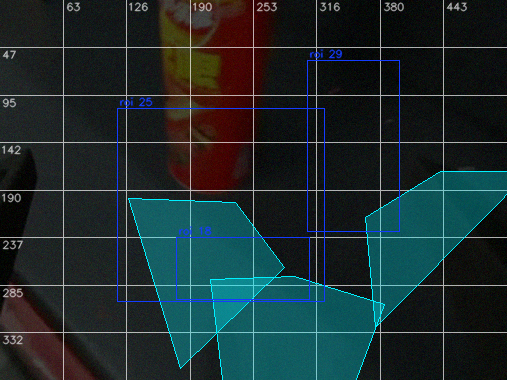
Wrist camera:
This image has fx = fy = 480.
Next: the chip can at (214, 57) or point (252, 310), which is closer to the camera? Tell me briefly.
The chip can at (214, 57), I think.
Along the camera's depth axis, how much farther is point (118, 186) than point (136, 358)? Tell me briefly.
Roughly 0.078 meters.
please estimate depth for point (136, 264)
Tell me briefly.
Roughly 0.347 meters.
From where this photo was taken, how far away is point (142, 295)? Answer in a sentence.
That's 0.334 meters.
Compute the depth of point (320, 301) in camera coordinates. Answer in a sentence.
Point (320, 301) sits about 0.345 meters away.
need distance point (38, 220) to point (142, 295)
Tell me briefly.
Around 0.107 meters.
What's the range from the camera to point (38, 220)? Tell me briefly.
0.362 meters.
